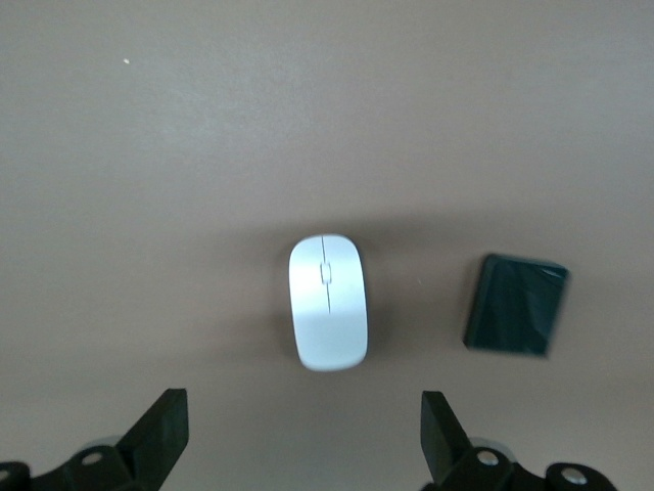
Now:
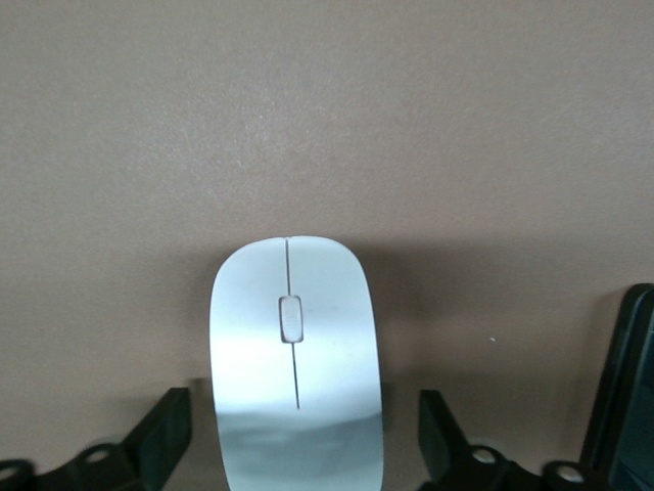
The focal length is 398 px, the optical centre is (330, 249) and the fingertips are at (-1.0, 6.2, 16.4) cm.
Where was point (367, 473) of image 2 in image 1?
[360, 342]
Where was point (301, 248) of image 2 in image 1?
[329, 241]
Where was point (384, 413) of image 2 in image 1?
[367, 319]
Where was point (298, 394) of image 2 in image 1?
[330, 306]
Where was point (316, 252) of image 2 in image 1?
[336, 243]
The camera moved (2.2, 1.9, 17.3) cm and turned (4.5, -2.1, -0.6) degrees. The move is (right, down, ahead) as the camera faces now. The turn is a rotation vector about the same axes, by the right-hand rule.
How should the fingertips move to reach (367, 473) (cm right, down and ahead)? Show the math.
Match in image 1: (360, 342)
Lens distortion: small
Without the rotation = (360, 342) rotated by (-4.5, 2.1, 0.6) degrees = (374, 376)
Parallax in y = 376 − 473 = -97 px
Pixels from centre = 376 − 249 = 127 px
Depth = (focal length × move down − pixels from centre × move ahead) ÷ parallax = (398 × 1.9 − 127 × 17.3) ÷ (-97) = (756.2 − 2197.1) ÷ (-97) = -1440.9 ÷ (-97) = 14.9 cm
Right of the camera = (x − centre x) × depth ÷ focal length = (367 − 330) × 14.9 ÷ 398 = 1.4 cm
Down from the camera = (y − centre y) × depth ÷ focal length = (473 − 249) × 14.9 ÷ 398 = 8.4 cm
From the fingertips = (right, down, depth) − fingertips = (1.4, 8.4, 14.9) − (-1.0, 6.2, 16.4) = (2.4, 2.2, -1.5) cm
Is that point where the fingertips would close? no
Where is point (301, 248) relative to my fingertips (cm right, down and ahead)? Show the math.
Match in image 1: (329, 241)
Lens distortion: small
Without the rotation = (329, 241) rotated by (-4.5, 2.1, 0.6) degrees = (344, 272)
Parallax in x = 344 − 301 = 43 px
Pixels from centre = 344 − 330 = 14 px
Depth = (focal length × move right − pixels from centre × move ahead) ÷ parallax = (398 × 2.2 − 14 × 17.3) ÷ 43 = (875.6 − 242.2) ÷ 43 = 633.4 ÷ 43 = 14.7 cm
Right of the camera = (x − centre x) × depth ÷ focal length = (301 − 330) × 14.7 ÷ 398 = -1.1 cm
Down from the camera = (y − centre y) × depth ÷ focal length = (248 − 249) × 14.7 ÷ 398 = 0.0 cm
From the fingertips = (right, down, depth) − fingertips = (-1.1, 0.0, 14.7) − (-1.0, 6.2, 16.4) = (-0.1, -6.2, -1.7) cm
Is that point where the fingertips would close? no
